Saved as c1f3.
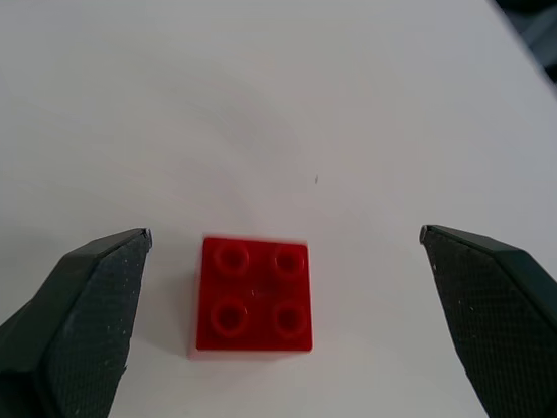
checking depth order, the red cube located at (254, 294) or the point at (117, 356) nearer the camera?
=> point at (117, 356)
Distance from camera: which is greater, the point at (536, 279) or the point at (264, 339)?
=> point at (264, 339)
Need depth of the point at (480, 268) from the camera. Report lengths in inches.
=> 3
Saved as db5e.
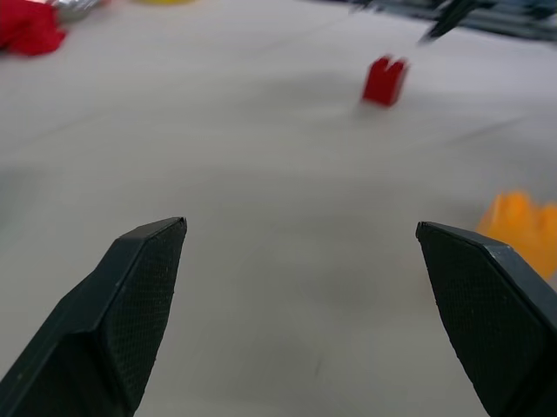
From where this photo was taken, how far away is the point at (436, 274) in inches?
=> 4
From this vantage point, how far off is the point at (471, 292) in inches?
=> 3
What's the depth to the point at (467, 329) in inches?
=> 3
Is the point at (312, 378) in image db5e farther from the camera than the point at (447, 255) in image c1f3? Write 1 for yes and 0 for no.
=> 1
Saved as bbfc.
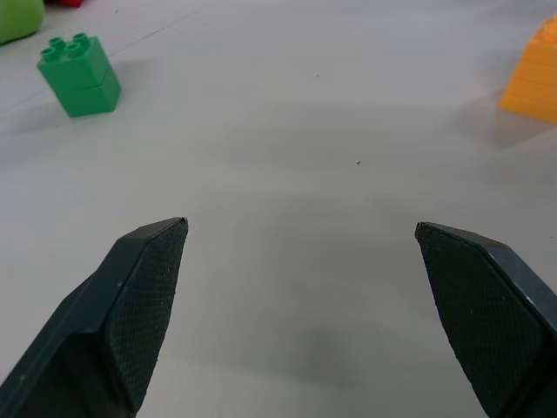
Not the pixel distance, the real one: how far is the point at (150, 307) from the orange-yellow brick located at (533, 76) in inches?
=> 9
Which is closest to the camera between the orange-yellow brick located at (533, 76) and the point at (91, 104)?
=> orange-yellow brick located at (533, 76)
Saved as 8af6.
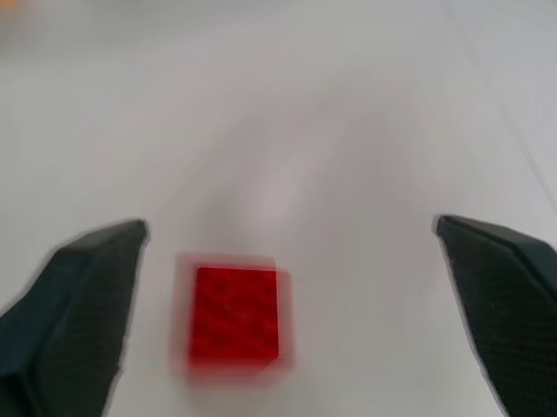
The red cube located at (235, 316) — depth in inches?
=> 5
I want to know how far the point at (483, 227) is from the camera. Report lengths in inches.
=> 4
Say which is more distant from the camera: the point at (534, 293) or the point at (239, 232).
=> point at (239, 232)
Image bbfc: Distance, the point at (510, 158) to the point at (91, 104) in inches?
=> 11
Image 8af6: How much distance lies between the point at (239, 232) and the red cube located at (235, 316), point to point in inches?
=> 2
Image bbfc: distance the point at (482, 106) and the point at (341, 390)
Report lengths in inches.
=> 7
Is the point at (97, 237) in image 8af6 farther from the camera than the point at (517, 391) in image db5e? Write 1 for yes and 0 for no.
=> 1
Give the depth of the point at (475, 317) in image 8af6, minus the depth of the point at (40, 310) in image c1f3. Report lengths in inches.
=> 1
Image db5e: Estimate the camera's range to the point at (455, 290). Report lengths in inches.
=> 3
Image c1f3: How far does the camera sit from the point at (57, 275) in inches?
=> 3
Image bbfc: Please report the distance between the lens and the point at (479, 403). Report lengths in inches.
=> 3
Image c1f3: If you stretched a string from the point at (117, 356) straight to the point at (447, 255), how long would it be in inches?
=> 3
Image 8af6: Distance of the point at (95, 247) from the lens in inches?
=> 3
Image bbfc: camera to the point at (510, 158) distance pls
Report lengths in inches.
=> 7
